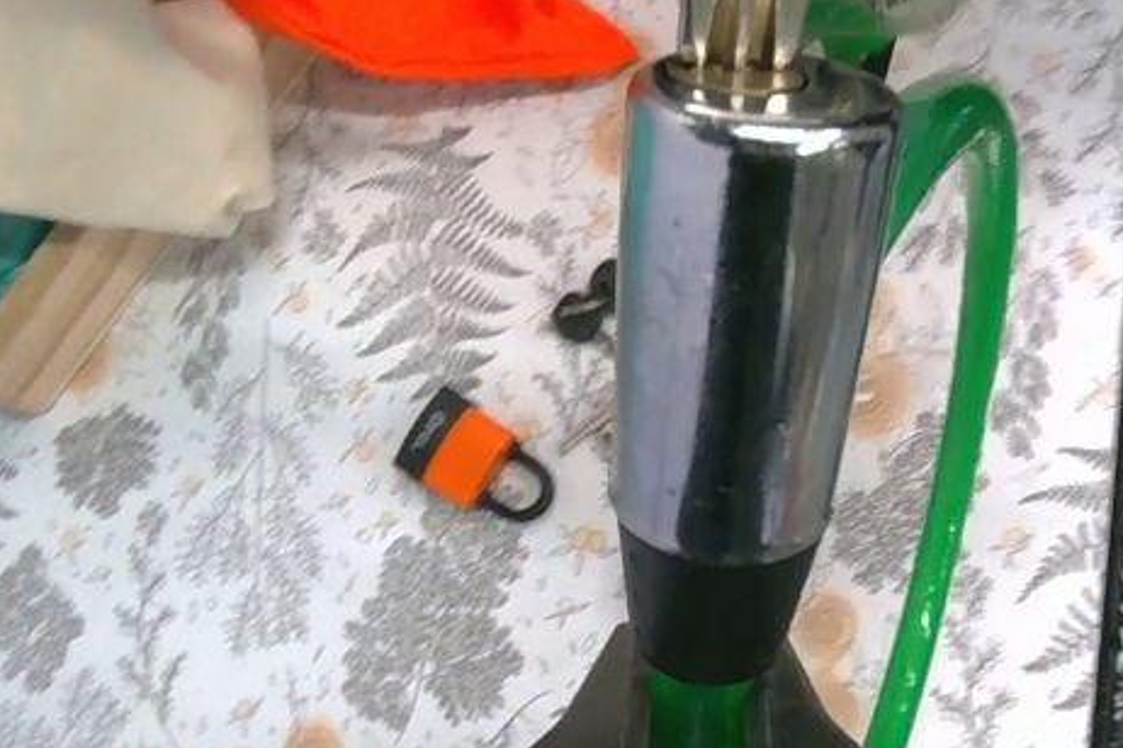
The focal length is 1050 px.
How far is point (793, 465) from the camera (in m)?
0.089
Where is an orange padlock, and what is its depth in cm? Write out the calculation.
Position in the image: (460, 448)
Endpoints: (415, 421), (545, 508)
Size in pixels = sqrt((545 - 415)^2 + (508 - 421)^2) = 156 px
True size ≈ 7.1 cm
Depth = focal length * true size / size in pixels = 1050 * 7.1 / 156 = 47.8 cm
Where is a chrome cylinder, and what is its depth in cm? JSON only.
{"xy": [762, 168], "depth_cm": 7.2}
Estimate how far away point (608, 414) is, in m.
0.490
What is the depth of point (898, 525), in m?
0.460
